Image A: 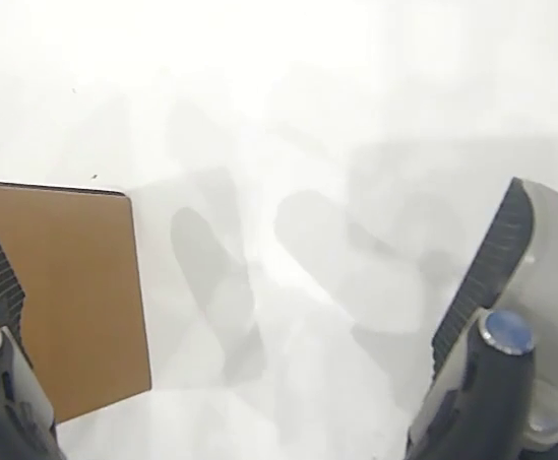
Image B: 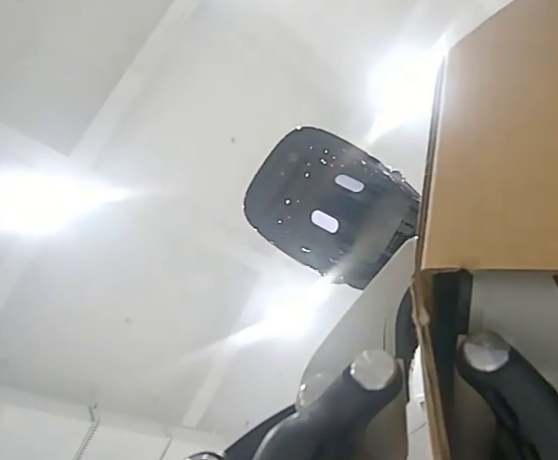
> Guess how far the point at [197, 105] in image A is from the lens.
0.190 metres
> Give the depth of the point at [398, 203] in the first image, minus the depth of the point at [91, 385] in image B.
-4.671 metres
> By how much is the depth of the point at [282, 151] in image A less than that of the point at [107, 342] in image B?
4.547 metres
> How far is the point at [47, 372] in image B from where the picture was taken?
4.738 metres
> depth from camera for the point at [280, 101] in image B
4.173 metres
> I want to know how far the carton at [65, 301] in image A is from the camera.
0.167 metres
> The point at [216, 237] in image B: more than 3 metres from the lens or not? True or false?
true
